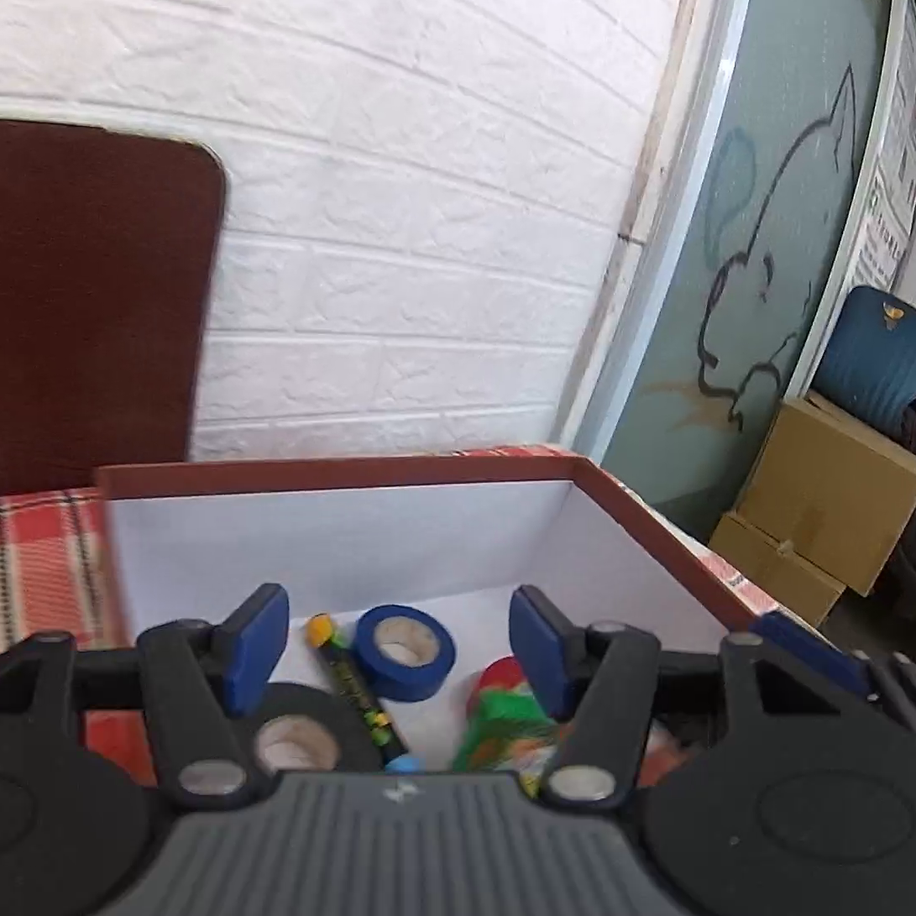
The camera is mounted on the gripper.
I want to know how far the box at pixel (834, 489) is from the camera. It's 0.981 metres away.
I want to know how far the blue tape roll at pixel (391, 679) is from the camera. It's 0.283 metres away.
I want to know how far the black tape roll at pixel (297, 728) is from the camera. It's 0.243 metres away.
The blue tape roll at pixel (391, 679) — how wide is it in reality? My estimate is 0.050 metres.
